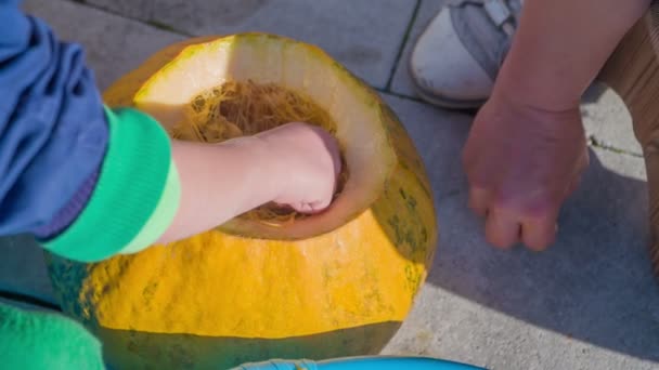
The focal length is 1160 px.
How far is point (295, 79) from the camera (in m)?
0.81
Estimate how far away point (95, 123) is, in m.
0.61
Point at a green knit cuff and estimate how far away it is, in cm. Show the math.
Pixel: (120, 189)
Edge pixels: (84, 261), (154, 120)
Span in the image = √((154 - 84)² + (261 - 120)²) = 157 px
Actual span ≈ 8.5 cm
Distance from the camera = focal length · actual span / span in the image = 1160 · 8.5 / 157 = 62.8 cm
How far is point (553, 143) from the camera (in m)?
0.91
